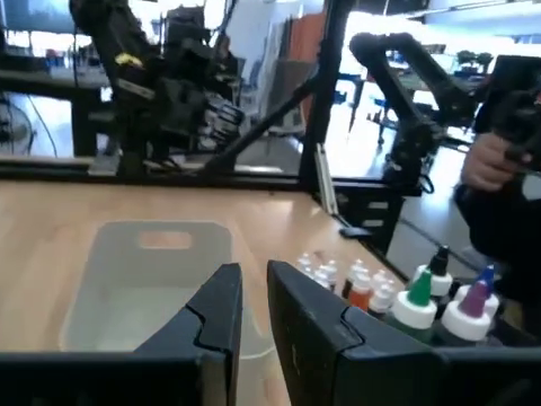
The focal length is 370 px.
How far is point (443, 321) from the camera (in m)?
0.266
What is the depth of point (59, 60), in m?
1.197
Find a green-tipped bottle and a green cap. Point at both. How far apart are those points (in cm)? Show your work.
Green-tipped bottle: at (410, 316), depth ≈ 25.8 cm
Green cap: at (418, 294), depth ≈ 25.8 cm
Gap across the image ≈ 1.6 cm
Depth gap = 25.8 − 25.8 = 0.0 cm
Straight-line distance = √(gap across the image² + depth gap²) = √(1.6² + 0.0²) = 1.6 cm
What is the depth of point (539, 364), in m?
0.036
